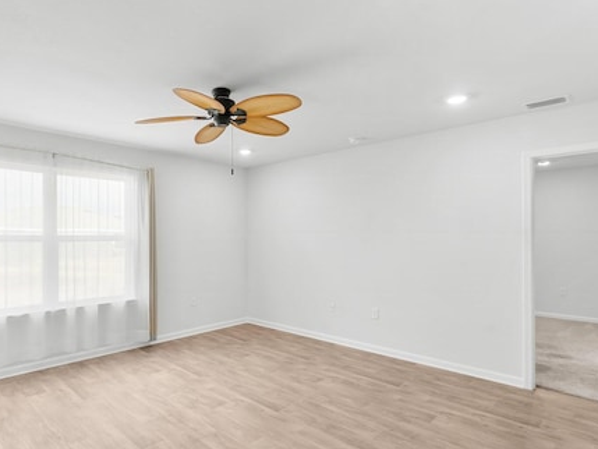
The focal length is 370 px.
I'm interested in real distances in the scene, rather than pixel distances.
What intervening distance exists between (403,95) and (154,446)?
128 inches

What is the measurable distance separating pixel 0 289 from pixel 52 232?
0.75 meters

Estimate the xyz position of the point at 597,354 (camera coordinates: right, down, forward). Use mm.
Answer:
(3414, 1530, 4776)

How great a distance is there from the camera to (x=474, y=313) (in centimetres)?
400

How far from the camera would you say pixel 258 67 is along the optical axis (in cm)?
248

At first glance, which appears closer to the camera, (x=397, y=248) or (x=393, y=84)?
(x=393, y=84)

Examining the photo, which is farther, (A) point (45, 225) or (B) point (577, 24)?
(A) point (45, 225)

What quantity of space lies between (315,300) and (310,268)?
454mm

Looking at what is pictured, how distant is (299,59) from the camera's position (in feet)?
7.93

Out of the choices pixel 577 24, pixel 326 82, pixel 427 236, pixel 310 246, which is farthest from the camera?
pixel 310 246

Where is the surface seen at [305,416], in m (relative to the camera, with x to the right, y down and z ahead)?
(0.04, 1.52, 2.89)

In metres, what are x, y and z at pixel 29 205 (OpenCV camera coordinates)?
(-2.81, -0.20, 3.49)

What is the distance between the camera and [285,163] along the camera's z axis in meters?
5.63

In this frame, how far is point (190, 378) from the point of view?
3.51 meters

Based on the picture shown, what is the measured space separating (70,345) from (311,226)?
11.1 feet

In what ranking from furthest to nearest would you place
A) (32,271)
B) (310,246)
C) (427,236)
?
(310,246), (427,236), (32,271)

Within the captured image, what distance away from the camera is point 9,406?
2.72 metres

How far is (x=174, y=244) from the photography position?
4964 mm

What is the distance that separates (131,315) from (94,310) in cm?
49

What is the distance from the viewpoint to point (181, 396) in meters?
3.10

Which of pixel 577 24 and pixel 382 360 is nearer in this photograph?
pixel 577 24

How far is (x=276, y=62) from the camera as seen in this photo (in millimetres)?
2427

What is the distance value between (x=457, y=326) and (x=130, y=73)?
153 inches
